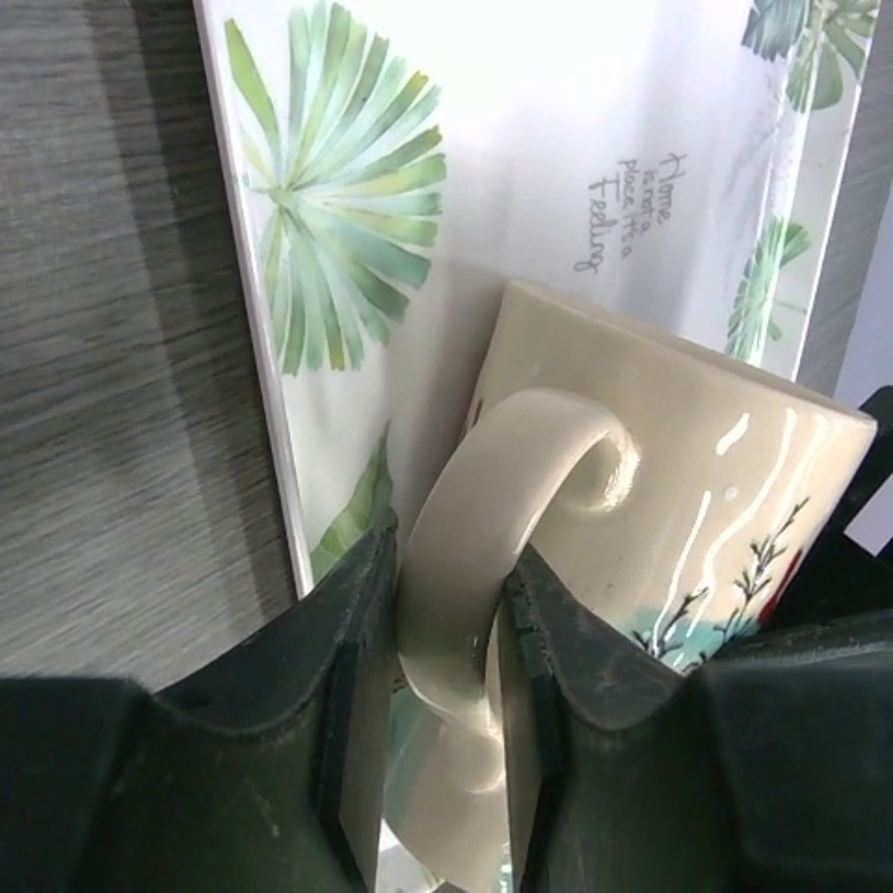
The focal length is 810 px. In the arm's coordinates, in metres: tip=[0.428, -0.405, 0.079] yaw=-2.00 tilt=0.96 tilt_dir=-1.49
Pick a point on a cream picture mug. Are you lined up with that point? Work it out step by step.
Cream picture mug: at (652, 460)
Spot straight below the gripper: (285, 477)
Offset right in the picture ~ 0.038 m
Offset up in the picture ~ 0.011 m
Picture right, in the arm's axes = (cos(yaw), sin(yaw)) = (cos(-2.00), sin(-2.00)) = (-0.416, -0.909)
Picture up, in the arm's axes = (-sin(yaw), cos(yaw)) = (0.909, -0.416)
Move = offset right * picture right + offset up * picture up = 0.038 * (-0.416, -0.909) + 0.011 * (0.909, -0.416) = (-0.006, -0.039) m
Goal = tip + move = (0.428, -0.405) + (-0.006, -0.039) = (0.422, -0.444) m
Distance to move = sqrt((-0.006)**2 + (-0.039)**2) = 0.039 m
Lined up (within 0.02 m)? 0.039 >= 0.02, so no
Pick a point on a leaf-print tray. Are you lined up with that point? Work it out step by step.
Leaf-print tray: at (477, 144)
Spot straight below the gripper: (285, 477)
Offset right in the picture ~ 0.060 m
Offset up in the picture ~ 0.064 m
Picture right, in the arm's axes = (cos(yaw), sin(yaw)) = (cos(-2.00), sin(-2.00)) = (-0.416, -0.909)
Picture up, in the arm's axes = (-sin(yaw), cos(yaw)) = (0.909, -0.416)
Move = offset right * picture right + offset up * picture up = 0.060 * (-0.416, -0.909) + 0.064 * (0.909, -0.416) = (0.033, -0.081) m
Goal = tip + move = (0.428, -0.405) + (0.033, -0.081) = (0.461, -0.486) m
Distance to move = sqrt(0.033**2 + (-0.081)**2) = 0.087 m
Lined up (within 0.02 m)? 0.087 >= 0.02, so no
